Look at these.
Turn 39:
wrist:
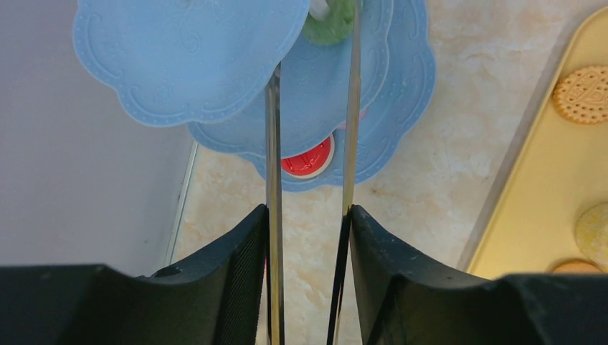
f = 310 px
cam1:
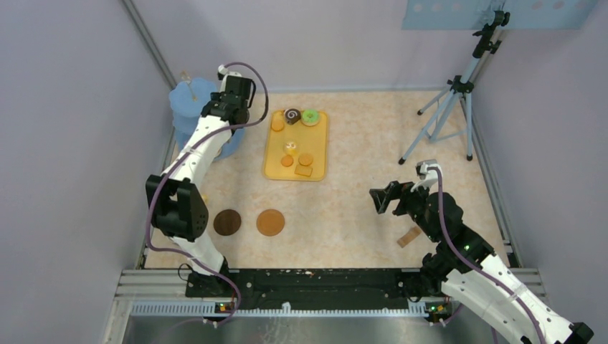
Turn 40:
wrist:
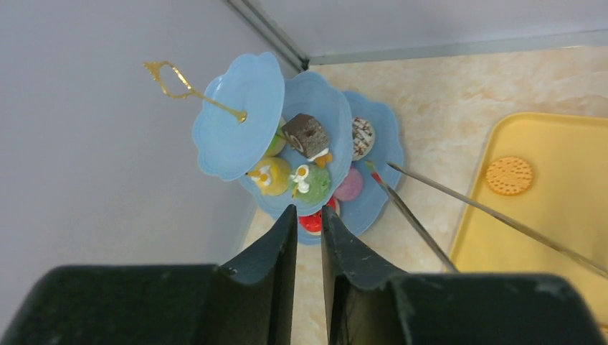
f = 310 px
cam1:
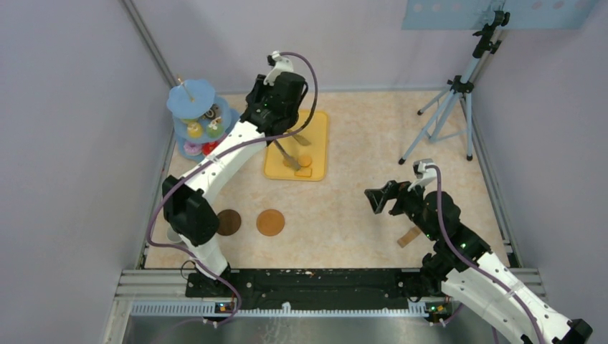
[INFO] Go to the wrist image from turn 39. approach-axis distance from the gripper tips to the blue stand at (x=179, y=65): 7.1cm.
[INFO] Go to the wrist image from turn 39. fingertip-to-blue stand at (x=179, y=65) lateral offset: Left 7.1cm.
